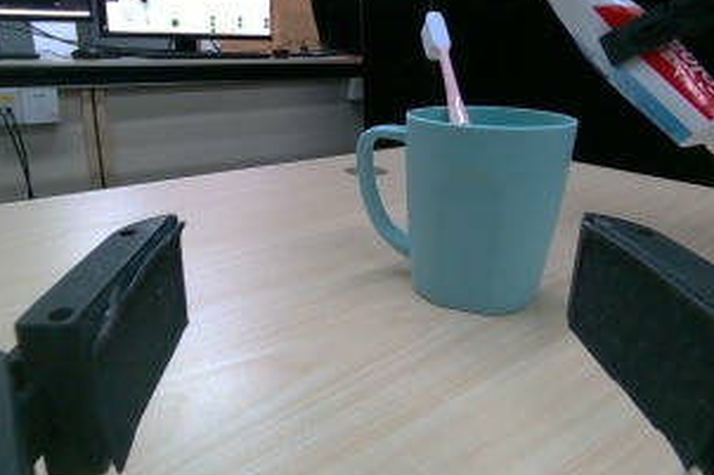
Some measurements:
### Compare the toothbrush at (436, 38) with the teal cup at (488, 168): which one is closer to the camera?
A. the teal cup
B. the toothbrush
A

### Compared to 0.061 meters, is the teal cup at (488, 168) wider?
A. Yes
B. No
A

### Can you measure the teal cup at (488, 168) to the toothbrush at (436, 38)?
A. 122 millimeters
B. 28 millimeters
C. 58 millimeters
A

